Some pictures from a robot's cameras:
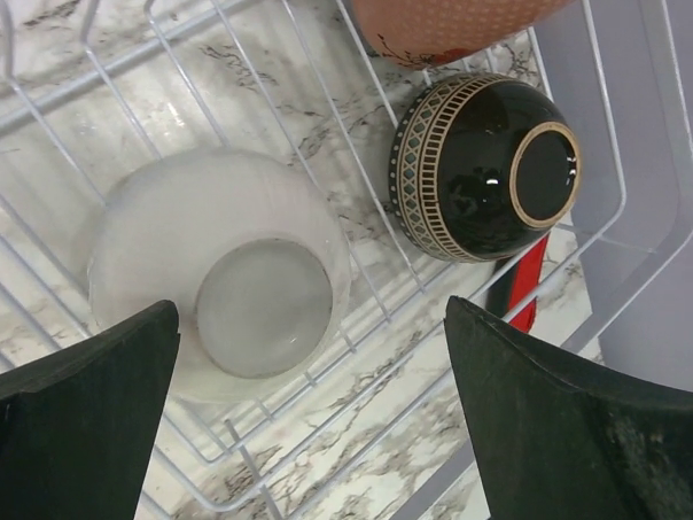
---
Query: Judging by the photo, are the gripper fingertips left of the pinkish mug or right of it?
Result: left
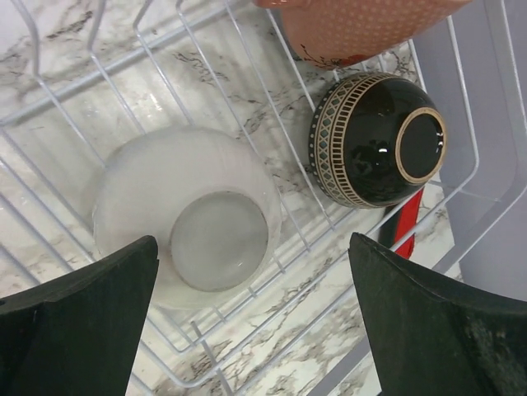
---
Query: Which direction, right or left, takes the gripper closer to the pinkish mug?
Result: right
